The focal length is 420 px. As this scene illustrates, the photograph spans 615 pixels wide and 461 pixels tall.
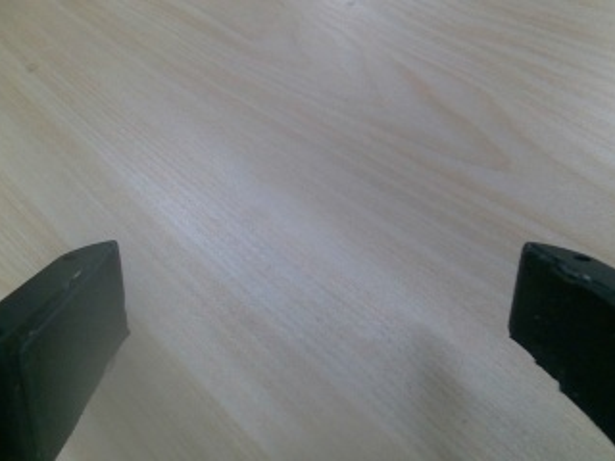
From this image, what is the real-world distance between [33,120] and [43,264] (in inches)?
2.90

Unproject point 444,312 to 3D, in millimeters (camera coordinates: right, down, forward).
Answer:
(45, 27, 142)

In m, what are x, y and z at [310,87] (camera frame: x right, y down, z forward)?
(0.001, -0.063, 0.185)

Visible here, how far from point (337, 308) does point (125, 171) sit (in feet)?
0.33

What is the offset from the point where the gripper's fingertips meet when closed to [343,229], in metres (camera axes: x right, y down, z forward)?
(0.012, -0.007, 0.043)

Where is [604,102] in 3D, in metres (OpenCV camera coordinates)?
(0.121, -0.052, 0.179)

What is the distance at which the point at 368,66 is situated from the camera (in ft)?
0.62

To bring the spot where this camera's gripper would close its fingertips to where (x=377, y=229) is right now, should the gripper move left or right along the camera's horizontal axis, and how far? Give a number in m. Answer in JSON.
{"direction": "right", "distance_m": 0.025}

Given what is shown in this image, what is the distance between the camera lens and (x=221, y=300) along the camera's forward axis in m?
0.14

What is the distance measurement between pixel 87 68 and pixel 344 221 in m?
0.14

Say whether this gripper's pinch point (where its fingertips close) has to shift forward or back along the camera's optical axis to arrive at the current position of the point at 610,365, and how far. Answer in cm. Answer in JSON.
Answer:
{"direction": "back", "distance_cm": 4.0}

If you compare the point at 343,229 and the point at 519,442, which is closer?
the point at 519,442

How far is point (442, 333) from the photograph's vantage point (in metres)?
0.14

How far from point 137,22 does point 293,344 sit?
0.18 m

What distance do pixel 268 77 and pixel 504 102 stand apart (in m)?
0.10

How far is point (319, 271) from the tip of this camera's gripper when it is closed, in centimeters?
3.6

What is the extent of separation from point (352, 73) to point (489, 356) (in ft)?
0.42

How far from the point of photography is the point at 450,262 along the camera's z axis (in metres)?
0.15

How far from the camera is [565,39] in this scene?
0.20 metres

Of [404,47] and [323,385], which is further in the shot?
[404,47]

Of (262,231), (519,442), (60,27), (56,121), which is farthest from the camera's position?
(60,27)

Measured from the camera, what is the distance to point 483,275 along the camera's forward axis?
0.484 feet

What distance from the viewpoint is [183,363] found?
0.440ft

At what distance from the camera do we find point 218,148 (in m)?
0.17

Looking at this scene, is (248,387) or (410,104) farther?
(410,104)

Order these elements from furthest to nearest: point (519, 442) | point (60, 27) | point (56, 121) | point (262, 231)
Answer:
point (60, 27) > point (56, 121) > point (262, 231) > point (519, 442)

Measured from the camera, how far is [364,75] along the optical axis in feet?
0.62
